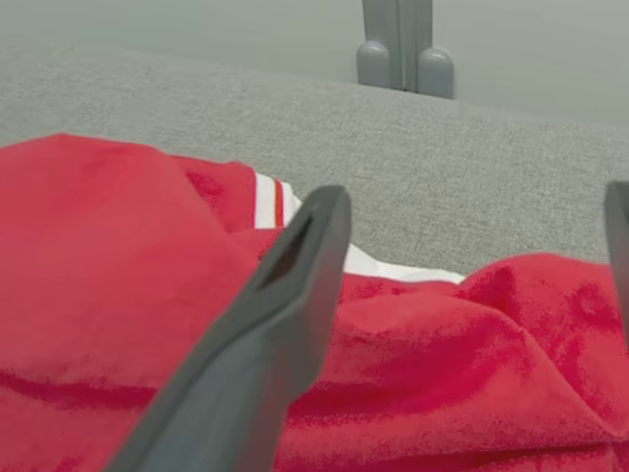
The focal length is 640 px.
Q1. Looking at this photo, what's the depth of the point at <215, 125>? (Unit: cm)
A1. Approx. 36.5 centimetres

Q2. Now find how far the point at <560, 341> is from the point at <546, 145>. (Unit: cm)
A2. Approx. 19.7 centimetres

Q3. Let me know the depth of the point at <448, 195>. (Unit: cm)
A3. Approx. 30.5 centimetres

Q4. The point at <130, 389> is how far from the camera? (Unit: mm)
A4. Approx. 176 millimetres

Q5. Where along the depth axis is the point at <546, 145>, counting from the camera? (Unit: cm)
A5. Approx. 33.5 centimetres

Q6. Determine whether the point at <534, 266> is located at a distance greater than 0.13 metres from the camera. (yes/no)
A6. Yes

